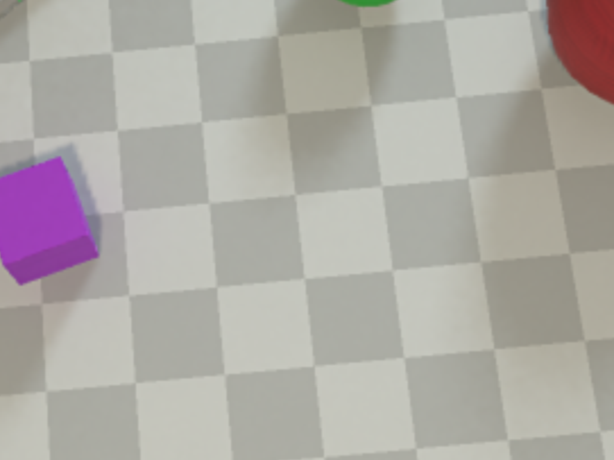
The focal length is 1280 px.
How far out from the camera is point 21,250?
1.359ft

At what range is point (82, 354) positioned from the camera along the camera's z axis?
1.429 ft

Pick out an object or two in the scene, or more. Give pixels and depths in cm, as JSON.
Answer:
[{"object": "block", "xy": [37, 220], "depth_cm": 41.7}]

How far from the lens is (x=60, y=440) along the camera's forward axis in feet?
1.403

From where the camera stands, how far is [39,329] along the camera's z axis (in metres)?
0.437

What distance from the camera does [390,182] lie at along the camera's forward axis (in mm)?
454
